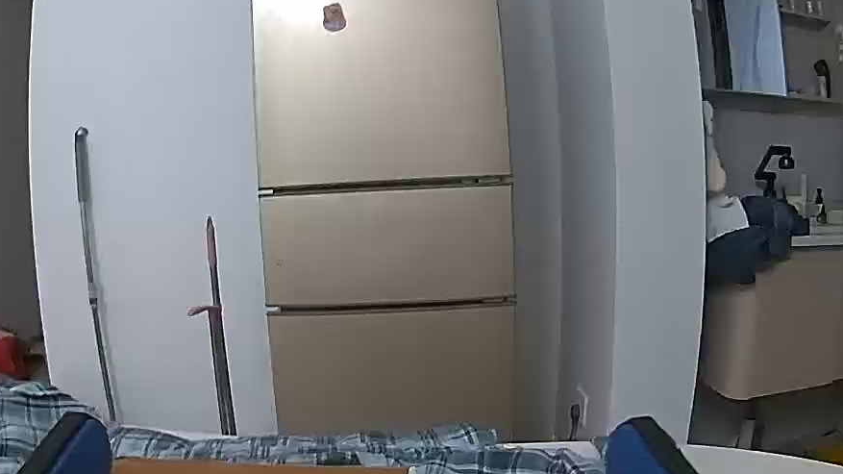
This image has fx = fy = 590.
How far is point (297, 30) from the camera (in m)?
1.162
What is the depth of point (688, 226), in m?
1.209
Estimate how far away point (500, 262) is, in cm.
118.1
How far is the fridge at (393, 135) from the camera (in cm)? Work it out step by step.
Actual span: about 50.5 cm
Edges: (258, 141), (506, 131)
Span in pixels = sqrt((506 - 258)^2 + (141 - 131)^2) = 248 px
Distance = focal length * actual span / span in pixels = 590 * 50.5 / 248 = 120.1 cm
